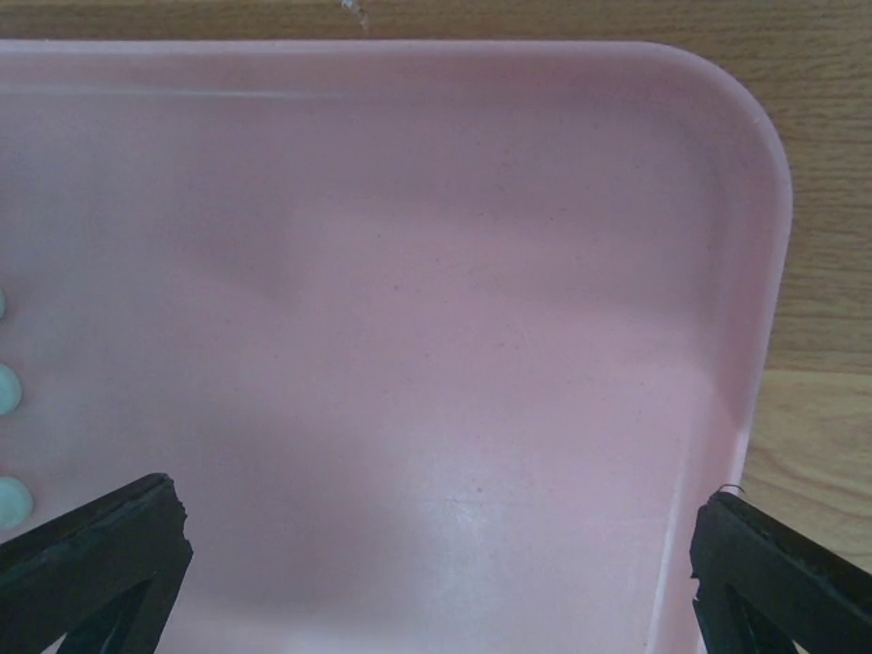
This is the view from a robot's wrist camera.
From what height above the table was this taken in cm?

Approx. 12.8cm.

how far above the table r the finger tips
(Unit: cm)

Approx. 4.4cm.

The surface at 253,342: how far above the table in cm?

Approx. 0.0cm.

